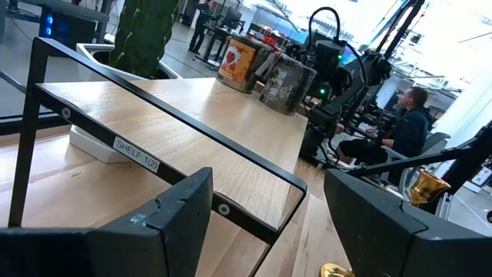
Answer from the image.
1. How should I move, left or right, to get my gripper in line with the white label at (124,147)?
left
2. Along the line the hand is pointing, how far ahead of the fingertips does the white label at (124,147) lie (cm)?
5.7
